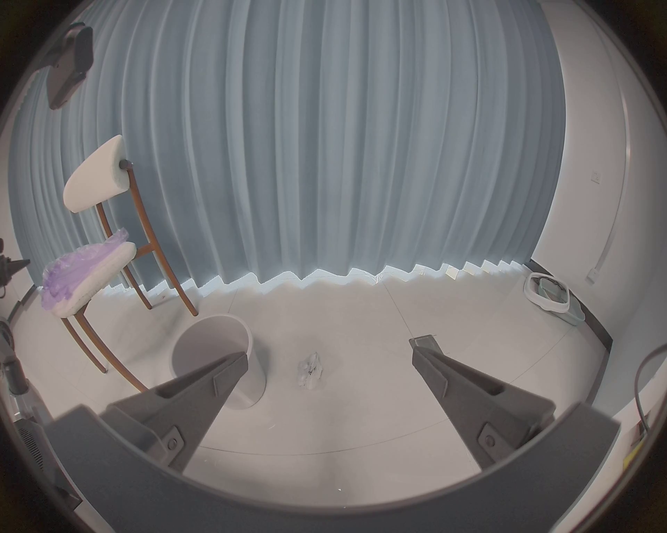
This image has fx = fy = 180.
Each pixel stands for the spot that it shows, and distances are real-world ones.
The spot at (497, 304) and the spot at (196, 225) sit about 170.3 cm from each other.
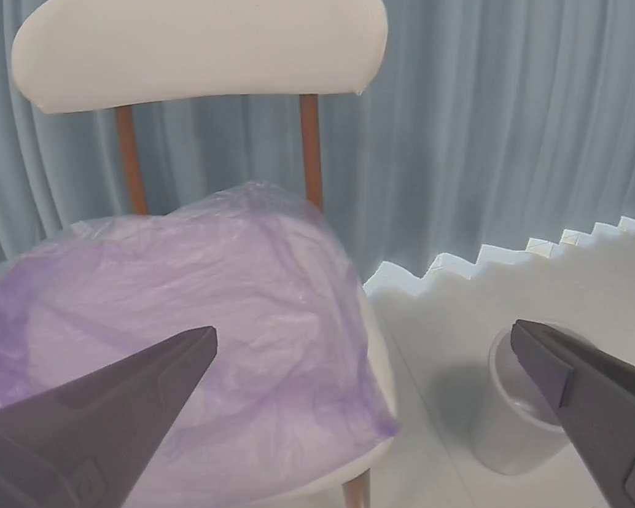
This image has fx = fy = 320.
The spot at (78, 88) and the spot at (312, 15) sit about 33.0 cm from each other.
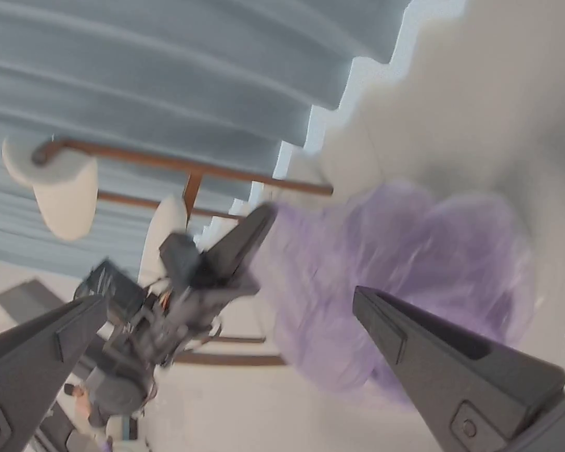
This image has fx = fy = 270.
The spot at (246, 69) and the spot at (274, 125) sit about 25.1 cm from each other.
